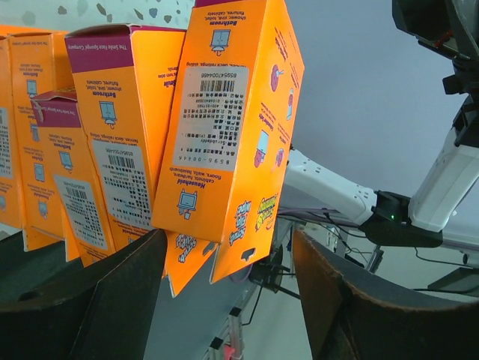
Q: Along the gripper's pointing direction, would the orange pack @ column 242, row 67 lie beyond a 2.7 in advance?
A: no
